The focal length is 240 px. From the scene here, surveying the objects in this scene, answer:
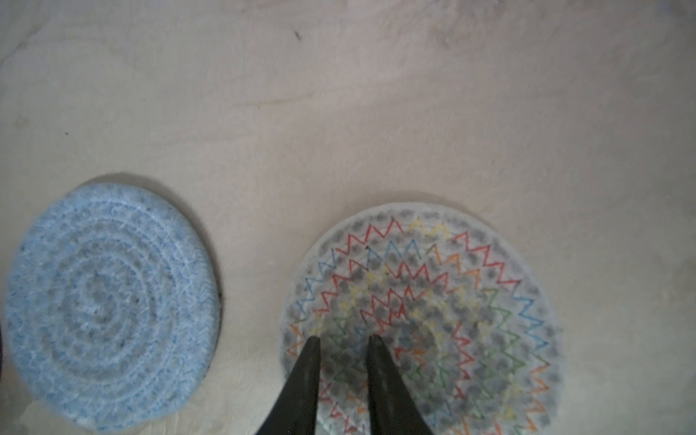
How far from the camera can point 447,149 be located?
101 mm

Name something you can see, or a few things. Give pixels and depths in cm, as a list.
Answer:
- whitish coaster [451, 301]: 9.5 cm

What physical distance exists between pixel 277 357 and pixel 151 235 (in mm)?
76

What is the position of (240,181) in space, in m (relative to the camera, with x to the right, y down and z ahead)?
(-0.047, -0.014, 0.112)

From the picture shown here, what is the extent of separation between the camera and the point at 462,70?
0.335ft

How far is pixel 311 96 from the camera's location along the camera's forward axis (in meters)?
0.110

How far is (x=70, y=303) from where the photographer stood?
115mm

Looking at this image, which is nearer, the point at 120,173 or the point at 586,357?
the point at 586,357

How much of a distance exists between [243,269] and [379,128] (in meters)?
0.084

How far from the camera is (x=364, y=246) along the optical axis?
0.329ft

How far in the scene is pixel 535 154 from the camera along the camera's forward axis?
0.098 meters

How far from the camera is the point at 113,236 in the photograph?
0.372 feet

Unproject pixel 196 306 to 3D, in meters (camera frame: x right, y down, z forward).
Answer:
(-0.064, 0.038, 0.107)

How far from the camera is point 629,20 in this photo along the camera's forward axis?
0.314 feet

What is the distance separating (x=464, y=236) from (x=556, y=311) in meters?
0.045

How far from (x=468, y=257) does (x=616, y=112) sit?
0.256 feet

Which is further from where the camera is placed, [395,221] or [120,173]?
[120,173]
